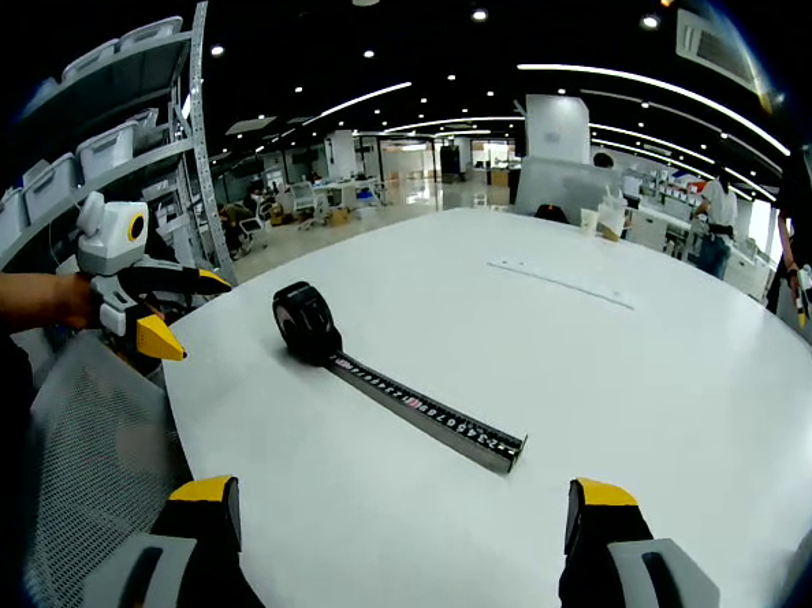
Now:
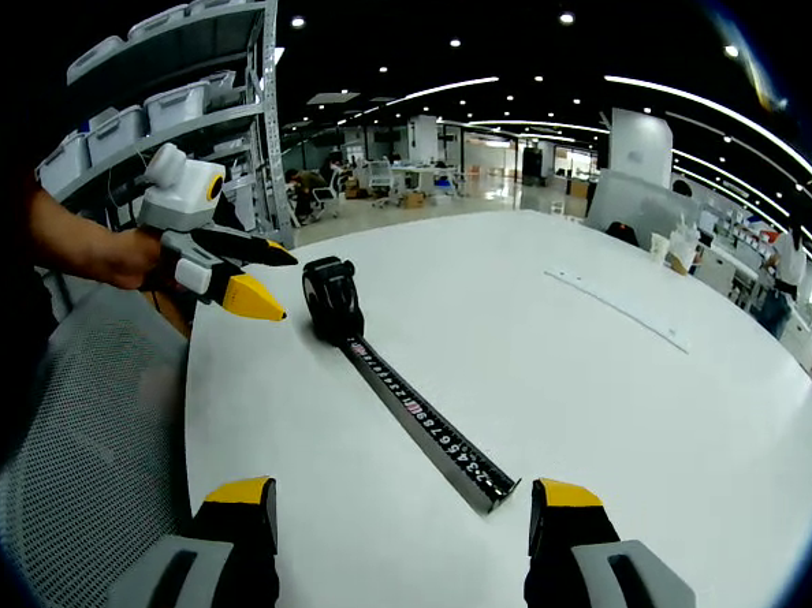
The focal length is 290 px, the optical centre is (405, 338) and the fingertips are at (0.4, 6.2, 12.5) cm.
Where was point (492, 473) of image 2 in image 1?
[501, 438]
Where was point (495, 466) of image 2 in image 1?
[501, 432]
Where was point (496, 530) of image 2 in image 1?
[519, 485]
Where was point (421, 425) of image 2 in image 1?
[427, 416]
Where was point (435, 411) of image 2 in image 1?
[434, 401]
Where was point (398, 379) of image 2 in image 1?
[390, 382]
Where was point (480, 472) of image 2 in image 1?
[490, 440]
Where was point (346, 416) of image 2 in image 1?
[344, 426]
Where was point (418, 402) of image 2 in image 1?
[416, 397]
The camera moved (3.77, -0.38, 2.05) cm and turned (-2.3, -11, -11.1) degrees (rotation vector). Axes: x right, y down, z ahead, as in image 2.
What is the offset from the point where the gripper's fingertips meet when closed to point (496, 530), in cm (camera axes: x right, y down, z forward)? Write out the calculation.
In image 1: (519, 485)
Lens distortion: too large to triangulate
Estimated depth ≈ 14.8 cm
Right of the camera ≈ 5.8 cm
Down from the camera ≈ 12.2 cm
From the fingertips = (right, down, depth) - fingertips = (5.8, 12.2, 14.8) - (0.4, 6.2, 12.5) = (5.4, 6.0, 2.3) cm
Would closing now pinch that exact spot? no
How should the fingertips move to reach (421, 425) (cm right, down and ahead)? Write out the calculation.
In image 1: (427, 416)
Lens distortion: small
With the camera's turn undone = (427, 416) rotated by (2.3, 11, 11.1) degrees = (469, 414)
Shift in x = 469 - 421 = 48 px
Pixels from centre = 469 - 405 = 64 px
Depth = (focal length * move right - pixels from centre * move ahead) / shift = (290 * 3.77 - 64 * 2.05) / 48 = (1093.3 - 131.2) / 48 = 962.1 / 48 = 20.0 cm
Right of the camera ≈ 1.2 cm
Down from the camera ≈ 6.2 cm
From the fingertips = (right, down, depth) - fingertips = (1.2, 6.2, 20.0) - (0.4, 6.2, 12.5) = (0.8, 0.0, 7.5) cm
Would closing now pinch that exact spot? no
